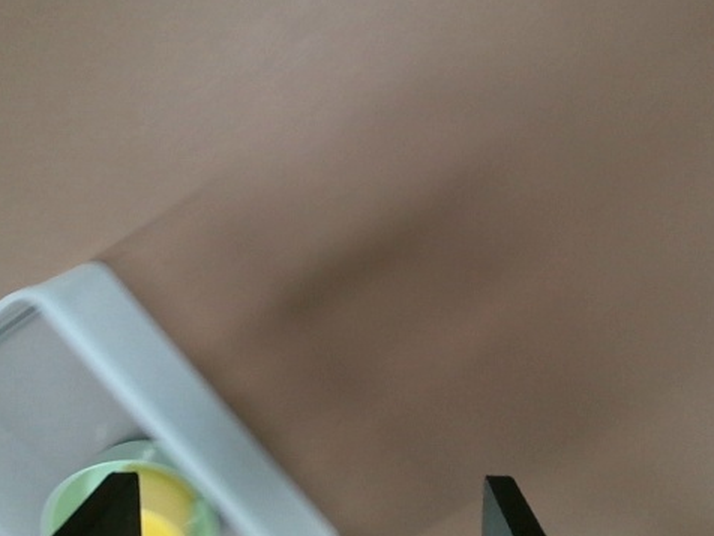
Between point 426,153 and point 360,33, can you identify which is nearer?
point 360,33

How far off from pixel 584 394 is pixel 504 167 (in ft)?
0.65

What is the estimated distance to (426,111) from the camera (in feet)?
1.28

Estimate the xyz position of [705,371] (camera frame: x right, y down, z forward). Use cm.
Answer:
(28.0, 8.3, 46.6)

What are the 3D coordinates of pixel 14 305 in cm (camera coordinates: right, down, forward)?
(-22.0, 2.4, 36.7)

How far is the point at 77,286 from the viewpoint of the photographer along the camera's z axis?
1.178 feet

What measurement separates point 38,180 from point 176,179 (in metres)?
0.09

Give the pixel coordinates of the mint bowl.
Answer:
[71, 499]

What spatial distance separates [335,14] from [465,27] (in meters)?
0.09

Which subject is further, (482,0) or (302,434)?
(302,434)

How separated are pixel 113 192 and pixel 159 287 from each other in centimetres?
7.4

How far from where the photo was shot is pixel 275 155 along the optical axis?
1.296 feet

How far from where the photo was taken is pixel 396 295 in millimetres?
431

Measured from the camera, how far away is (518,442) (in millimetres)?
478

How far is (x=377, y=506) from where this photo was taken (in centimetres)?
49.0

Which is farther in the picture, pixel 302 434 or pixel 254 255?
pixel 302 434

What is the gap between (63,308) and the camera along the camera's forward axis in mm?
324

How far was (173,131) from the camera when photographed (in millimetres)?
386
